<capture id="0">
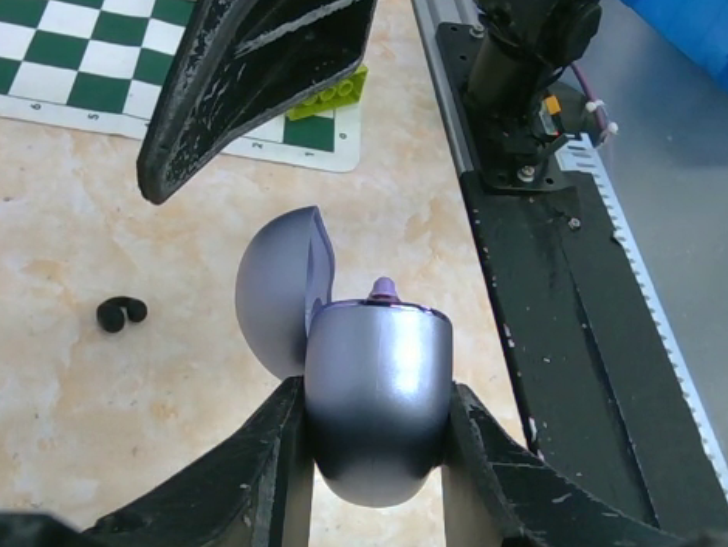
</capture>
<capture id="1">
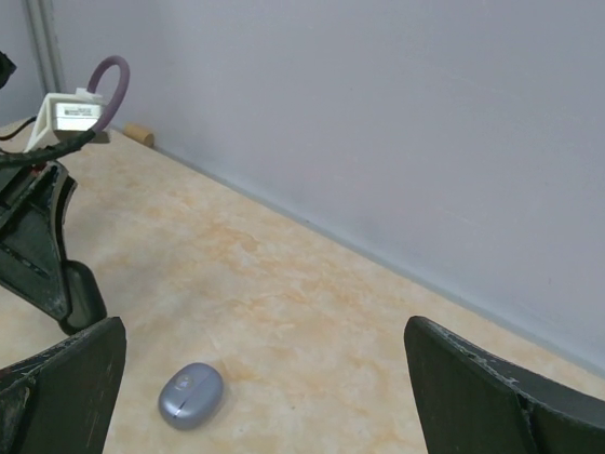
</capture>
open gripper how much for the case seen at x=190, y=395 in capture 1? 2.4 inches
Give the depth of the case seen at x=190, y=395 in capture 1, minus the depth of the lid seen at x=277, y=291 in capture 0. 11.2 inches
